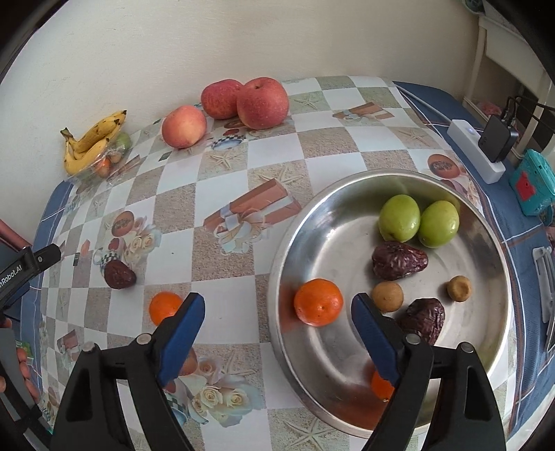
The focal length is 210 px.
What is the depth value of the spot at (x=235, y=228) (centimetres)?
Its depth is about 21.1 cm.
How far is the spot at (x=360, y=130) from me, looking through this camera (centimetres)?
23.8 cm.
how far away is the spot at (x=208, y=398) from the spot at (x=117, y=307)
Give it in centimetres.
Around 15.3 cm, point to point.
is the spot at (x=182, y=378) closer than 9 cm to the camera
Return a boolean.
False
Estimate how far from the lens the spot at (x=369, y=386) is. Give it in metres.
Around 0.129 m.
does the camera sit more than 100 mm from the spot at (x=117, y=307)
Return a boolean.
True
